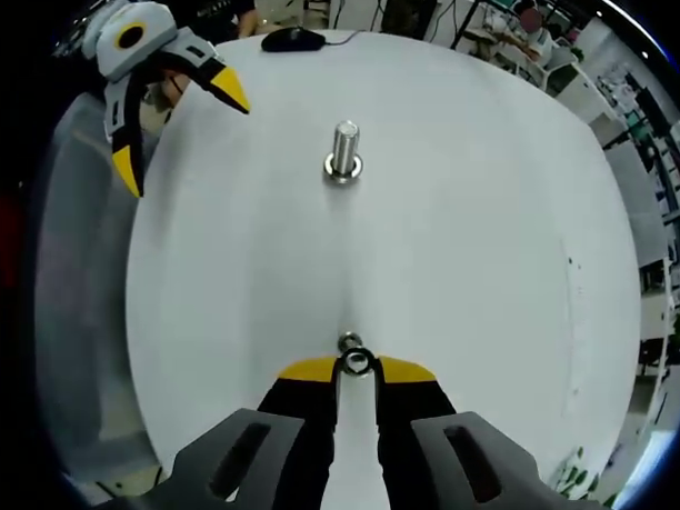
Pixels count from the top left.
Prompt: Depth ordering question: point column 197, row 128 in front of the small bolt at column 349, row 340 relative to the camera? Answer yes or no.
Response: no

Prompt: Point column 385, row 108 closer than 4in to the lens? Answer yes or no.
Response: no

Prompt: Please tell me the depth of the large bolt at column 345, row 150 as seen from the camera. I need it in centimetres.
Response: Depth: 17.3cm.

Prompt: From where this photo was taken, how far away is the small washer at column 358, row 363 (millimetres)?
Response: Depth: 127mm.

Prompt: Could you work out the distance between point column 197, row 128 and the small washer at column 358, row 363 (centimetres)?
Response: Just about 31.7cm.

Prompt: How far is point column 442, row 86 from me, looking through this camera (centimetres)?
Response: Its depth is about 27.8cm.

